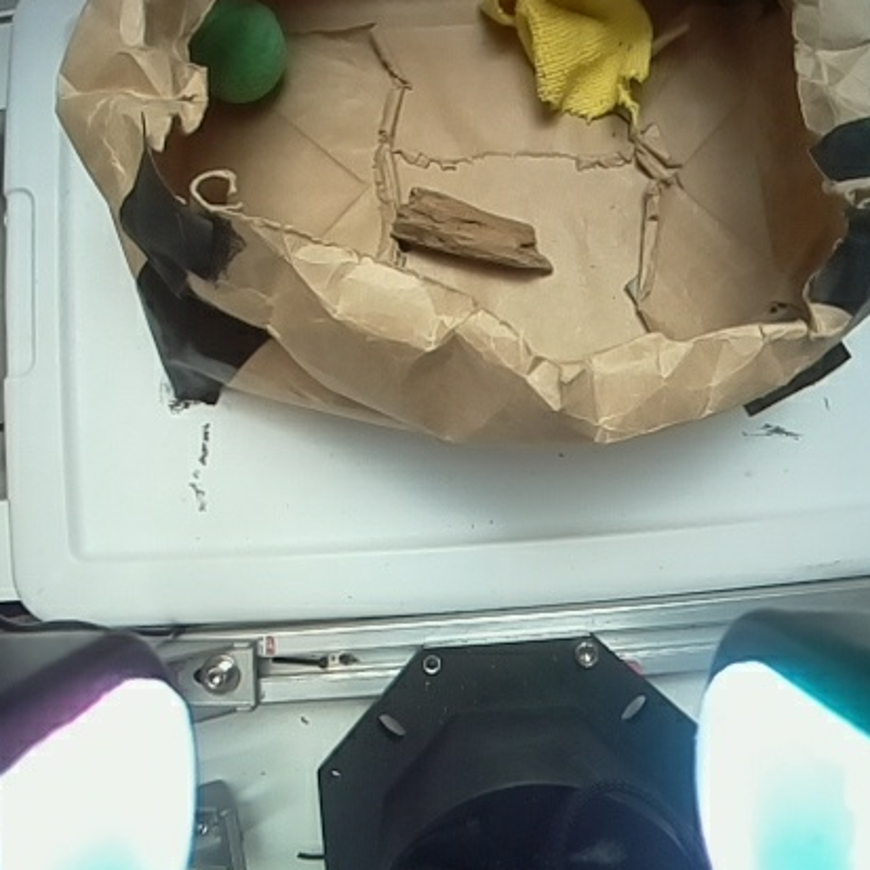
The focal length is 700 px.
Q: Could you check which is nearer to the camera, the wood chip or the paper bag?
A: the paper bag
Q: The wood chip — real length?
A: approximately 2.4 inches
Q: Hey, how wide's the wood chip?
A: approximately 0.9 inches
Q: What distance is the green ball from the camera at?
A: approximately 10.4 inches
